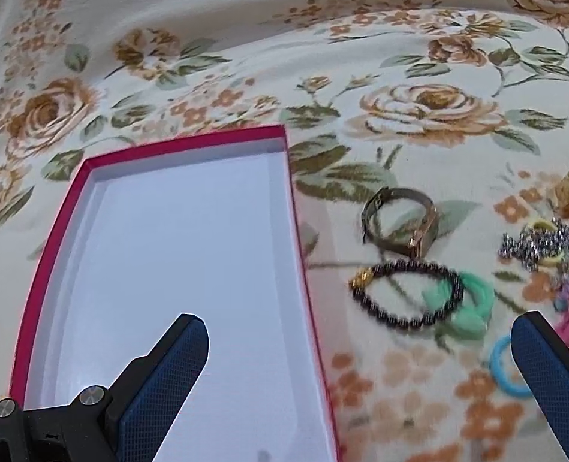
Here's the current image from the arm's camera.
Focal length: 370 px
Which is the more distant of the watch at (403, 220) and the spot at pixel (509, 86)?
the spot at pixel (509, 86)
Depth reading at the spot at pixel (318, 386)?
Roughly 7.7 inches.
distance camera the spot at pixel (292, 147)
Looks like 13.7 inches.
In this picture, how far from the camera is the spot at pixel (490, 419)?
6.0 inches from the camera.
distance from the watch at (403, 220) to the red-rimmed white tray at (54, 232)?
They're about 11.5 inches apart.
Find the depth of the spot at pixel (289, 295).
Somewhere near 9.6 inches.
